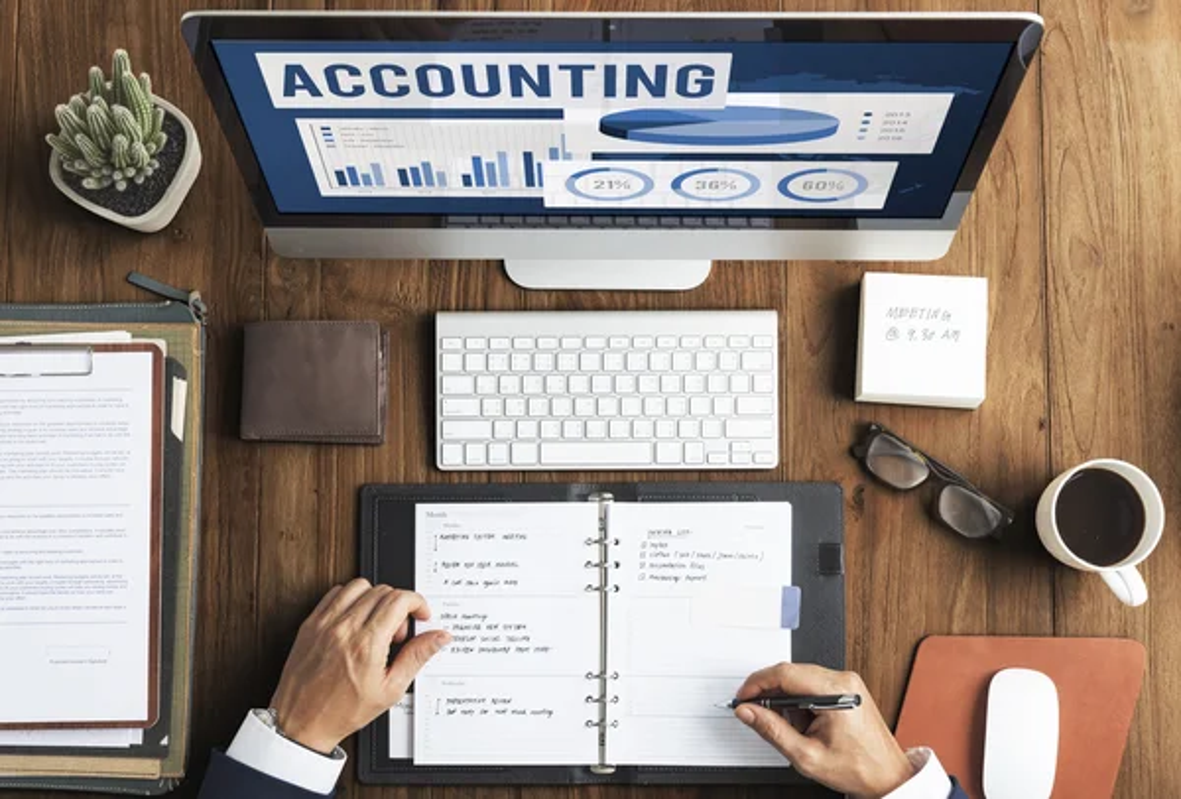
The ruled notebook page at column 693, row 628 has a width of 0.15 meters.
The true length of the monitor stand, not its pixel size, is 0.17 meters.
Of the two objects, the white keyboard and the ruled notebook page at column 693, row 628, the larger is the white keyboard.
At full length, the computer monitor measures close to 0.56 meters.
